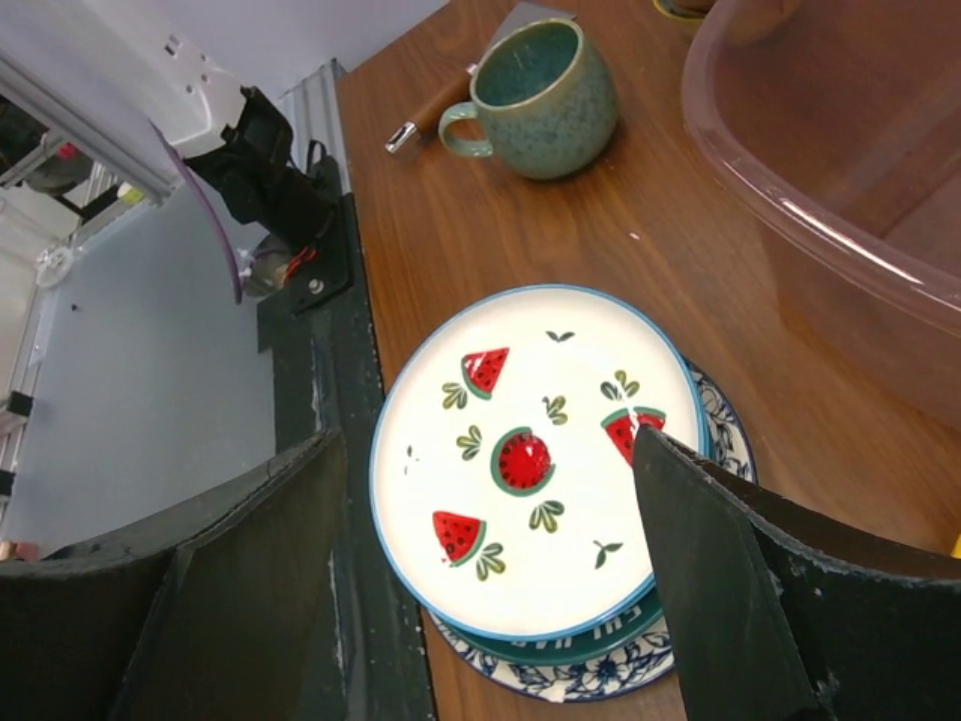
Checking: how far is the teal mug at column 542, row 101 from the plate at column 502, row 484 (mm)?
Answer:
266mm.
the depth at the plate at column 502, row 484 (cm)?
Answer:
34.8cm.
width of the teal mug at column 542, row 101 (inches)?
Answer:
4.7in.
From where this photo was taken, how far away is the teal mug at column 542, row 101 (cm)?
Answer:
41.4cm.
